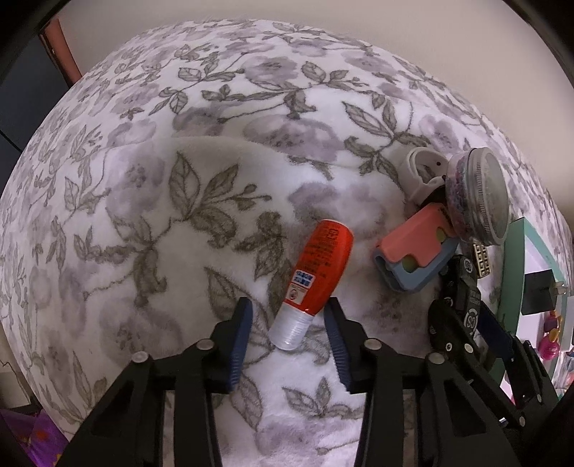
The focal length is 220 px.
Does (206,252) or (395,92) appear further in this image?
(395,92)

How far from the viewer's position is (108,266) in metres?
0.126

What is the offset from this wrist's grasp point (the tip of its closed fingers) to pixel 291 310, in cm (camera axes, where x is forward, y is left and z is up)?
(-1.7, -0.3, 0.2)

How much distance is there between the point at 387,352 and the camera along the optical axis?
0.071m

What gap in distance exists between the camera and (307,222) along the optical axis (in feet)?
0.466

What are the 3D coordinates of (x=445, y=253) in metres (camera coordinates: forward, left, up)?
(0.123, -0.109, -0.004)

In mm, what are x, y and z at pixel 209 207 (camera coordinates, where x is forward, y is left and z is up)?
(141, 52, 26)

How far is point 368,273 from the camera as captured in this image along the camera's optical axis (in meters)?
0.135

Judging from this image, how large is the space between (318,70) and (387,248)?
0.697ft

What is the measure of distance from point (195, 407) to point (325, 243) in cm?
9.7

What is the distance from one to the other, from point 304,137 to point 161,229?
127 millimetres

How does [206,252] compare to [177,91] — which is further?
[177,91]

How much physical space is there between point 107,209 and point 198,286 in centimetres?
10.9

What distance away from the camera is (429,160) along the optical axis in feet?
0.509

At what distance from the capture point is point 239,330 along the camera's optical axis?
8.6cm

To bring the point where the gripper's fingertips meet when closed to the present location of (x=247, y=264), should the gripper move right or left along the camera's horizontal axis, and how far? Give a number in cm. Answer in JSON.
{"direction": "left", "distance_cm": 2.4}

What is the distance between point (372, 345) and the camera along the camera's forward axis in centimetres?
7.6

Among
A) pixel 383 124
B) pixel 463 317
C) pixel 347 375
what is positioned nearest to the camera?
pixel 347 375

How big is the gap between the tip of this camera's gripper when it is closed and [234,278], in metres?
0.035

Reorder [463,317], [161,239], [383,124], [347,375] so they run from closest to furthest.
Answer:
1. [347,375]
2. [463,317]
3. [161,239]
4. [383,124]

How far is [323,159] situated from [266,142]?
1.83 inches

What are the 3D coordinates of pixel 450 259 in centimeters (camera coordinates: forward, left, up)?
(12.9, -12.0, -0.9)

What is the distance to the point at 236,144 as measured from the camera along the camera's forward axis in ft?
0.483

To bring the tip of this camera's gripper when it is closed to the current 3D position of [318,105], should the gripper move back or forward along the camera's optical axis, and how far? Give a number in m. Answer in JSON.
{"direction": "forward", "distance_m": 0.040}

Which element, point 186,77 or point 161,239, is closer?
point 161,239

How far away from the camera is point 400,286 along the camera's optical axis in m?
0.121

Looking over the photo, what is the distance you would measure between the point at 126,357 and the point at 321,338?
0.137 meters
